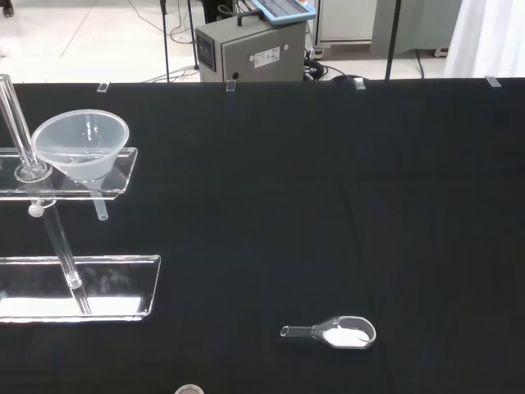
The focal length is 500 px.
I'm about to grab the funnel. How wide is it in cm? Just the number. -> 8.0
